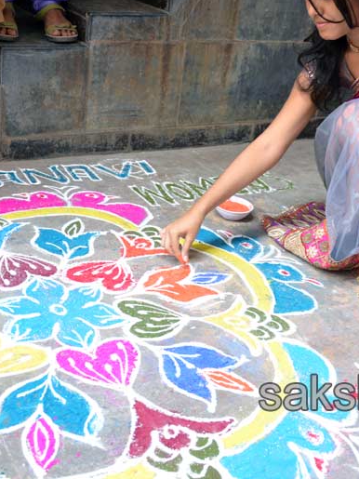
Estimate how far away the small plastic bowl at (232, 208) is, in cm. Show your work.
Opposite edges: (215, 208), (253, 208)
Physical size: about 13.1 cm
Apparent size = 253 - 215 = 38 px
Focal length: about 620 px
Distance = focal length * physical size / apparent size = 620 * 13.1 / 38 = 213.7 cm
